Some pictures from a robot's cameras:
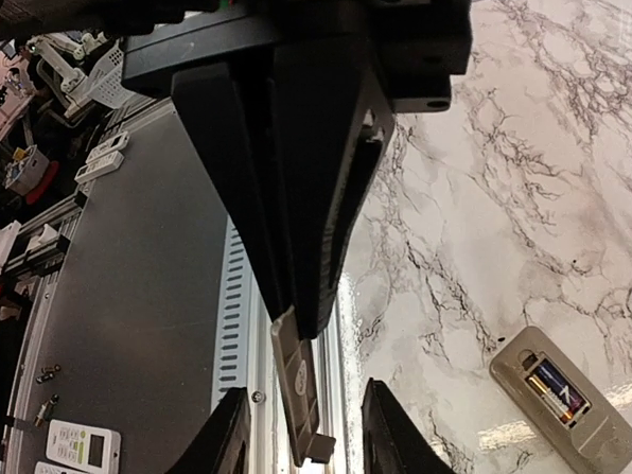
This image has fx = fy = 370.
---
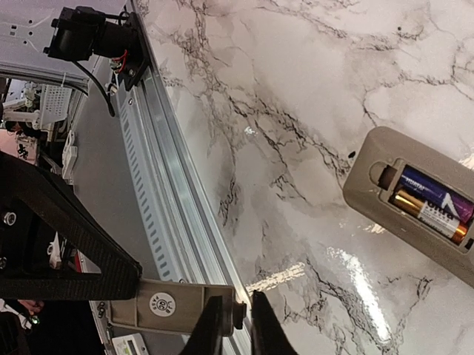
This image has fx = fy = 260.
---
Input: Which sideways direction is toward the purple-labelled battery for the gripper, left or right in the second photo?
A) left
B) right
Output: B
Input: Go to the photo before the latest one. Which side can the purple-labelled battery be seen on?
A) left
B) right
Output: B
